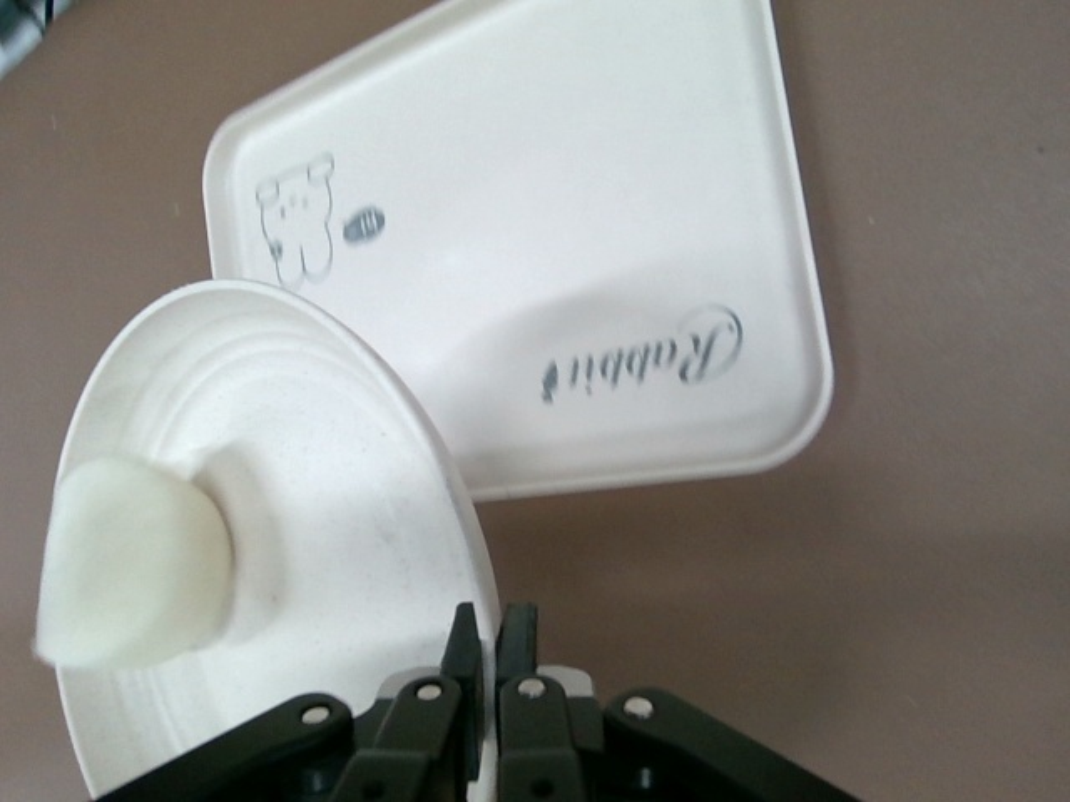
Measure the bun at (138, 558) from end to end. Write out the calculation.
True size ~ 6.9 cm
Endpoints: (127, 669), (149, 463)
Apparent size = sqrt((149 - 127)**2 + (669 - 463)**2) = 207 px
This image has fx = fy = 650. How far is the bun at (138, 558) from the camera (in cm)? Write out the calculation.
Distance = focal length * true size / apparent size = 650 * 6.9 / 207 = 21.7 cm
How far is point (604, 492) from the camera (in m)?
0.270
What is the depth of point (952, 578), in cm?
21.4
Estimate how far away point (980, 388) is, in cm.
20.9
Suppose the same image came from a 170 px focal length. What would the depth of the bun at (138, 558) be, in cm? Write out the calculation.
Distance = focal length * true size / apparent size = 170 * 6.9 / 207 = 5.7 cm
